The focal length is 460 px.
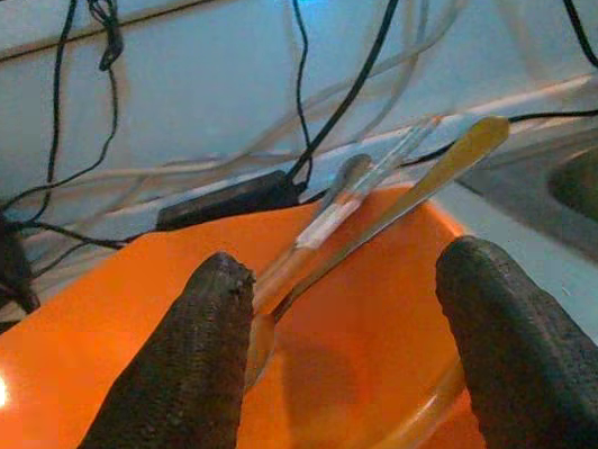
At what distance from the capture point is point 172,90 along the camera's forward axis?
0.42 m

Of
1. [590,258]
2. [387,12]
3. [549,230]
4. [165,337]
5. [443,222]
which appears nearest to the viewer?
[165,337]

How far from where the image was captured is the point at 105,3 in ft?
1.23

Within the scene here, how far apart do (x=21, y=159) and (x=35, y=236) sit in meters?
0.07

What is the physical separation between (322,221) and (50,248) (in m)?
0.35

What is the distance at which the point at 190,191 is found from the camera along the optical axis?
45.6 centimetres

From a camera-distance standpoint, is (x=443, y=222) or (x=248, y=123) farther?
(x=248, y=123)

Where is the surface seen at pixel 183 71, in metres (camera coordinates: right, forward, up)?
(-0.103, 0.415, 0.136)

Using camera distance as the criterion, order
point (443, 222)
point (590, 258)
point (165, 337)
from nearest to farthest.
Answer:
1. point (165, 337)
2. point (443, 222)
3. point (590, 258)

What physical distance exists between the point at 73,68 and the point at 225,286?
39.2cm

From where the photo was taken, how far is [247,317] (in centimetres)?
9.8

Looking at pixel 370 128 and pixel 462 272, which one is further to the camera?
pixel 370 128

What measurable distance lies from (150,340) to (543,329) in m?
0.06

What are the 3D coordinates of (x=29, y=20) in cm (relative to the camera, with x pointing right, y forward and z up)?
(-21.9, 38.4, 16.6)

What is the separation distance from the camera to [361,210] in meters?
0.21

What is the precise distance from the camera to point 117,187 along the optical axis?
0.45 meters

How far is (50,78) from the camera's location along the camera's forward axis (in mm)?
409

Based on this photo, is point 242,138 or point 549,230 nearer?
point 549,230

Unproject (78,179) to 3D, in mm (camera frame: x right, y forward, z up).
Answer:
(-210, 440, 42)

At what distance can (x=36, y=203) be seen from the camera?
0.44 metres

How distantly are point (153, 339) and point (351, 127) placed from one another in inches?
16.03

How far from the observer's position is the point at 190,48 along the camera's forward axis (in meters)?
0.41

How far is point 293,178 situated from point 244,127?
6.9 centimetres
